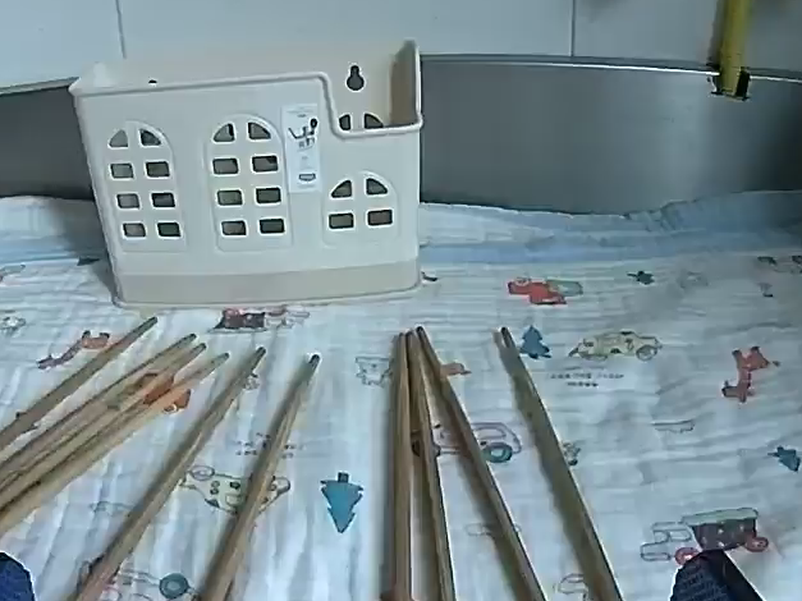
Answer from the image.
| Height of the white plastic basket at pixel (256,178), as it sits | 13.8 centimetres |
